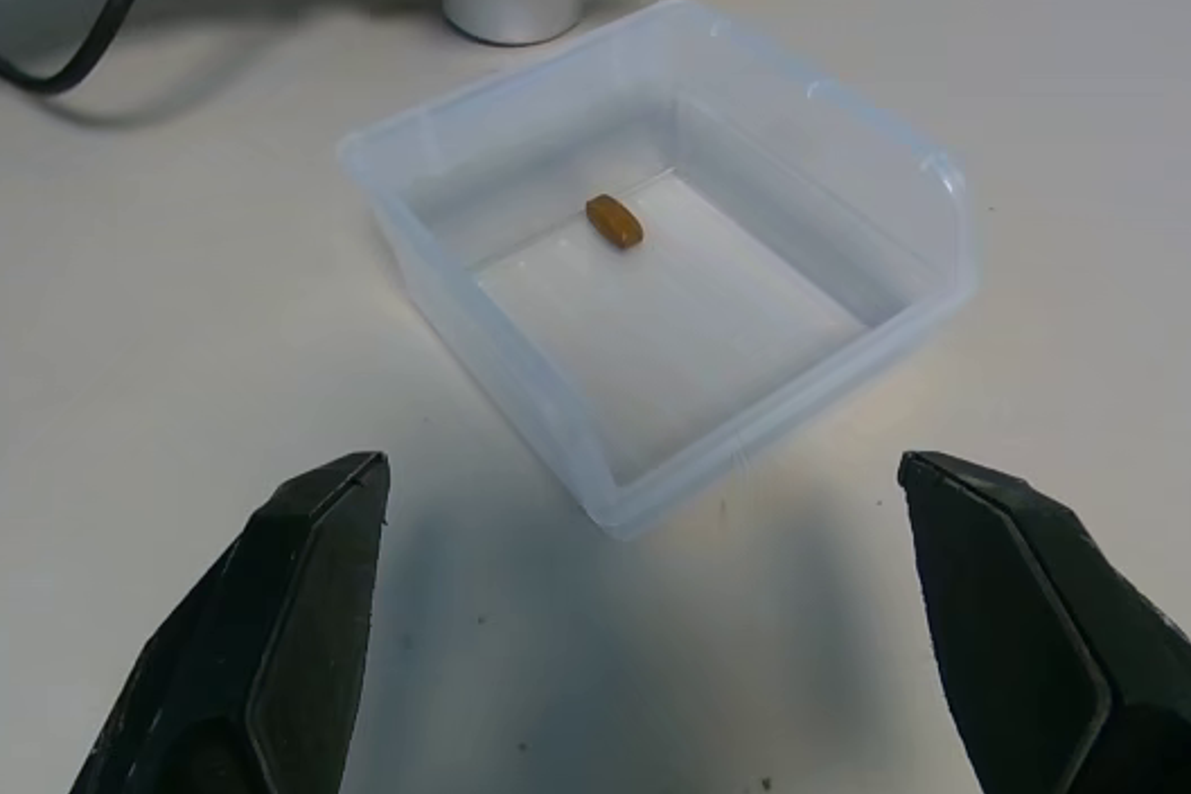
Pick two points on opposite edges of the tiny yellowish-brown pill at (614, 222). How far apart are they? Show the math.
Actual size ≈ 1.7 cm
Opposite edges: (592, 200), (638, 246)
Size in the image = √((638 - 592)² + (246 - 200)²) = 65 px
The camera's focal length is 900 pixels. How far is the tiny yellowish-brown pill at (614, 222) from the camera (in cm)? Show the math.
Depth = focal length · actual size / size in the image = 900 · 1.7 / 65 = 23.5 cm
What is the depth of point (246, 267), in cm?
24.3
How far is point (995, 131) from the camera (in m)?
0.256
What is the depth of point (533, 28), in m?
0.292
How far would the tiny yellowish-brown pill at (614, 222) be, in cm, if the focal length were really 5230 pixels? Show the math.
Depth = focal length · actual size / size in the image = 5230 · 1.7 / 65 = 136.8 cm
